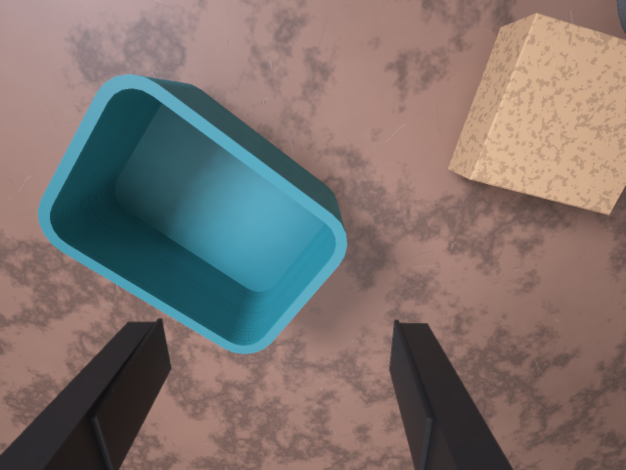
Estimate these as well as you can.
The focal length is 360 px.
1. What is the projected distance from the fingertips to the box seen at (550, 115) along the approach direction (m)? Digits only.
0.120
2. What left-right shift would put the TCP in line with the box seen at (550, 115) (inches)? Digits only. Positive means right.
+5.2
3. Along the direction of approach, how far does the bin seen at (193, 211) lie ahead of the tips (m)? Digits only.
0.148
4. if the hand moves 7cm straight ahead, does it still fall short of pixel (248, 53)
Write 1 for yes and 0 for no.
1
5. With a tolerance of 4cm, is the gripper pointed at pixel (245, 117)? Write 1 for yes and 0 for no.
0
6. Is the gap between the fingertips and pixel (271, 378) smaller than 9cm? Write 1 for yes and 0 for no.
0
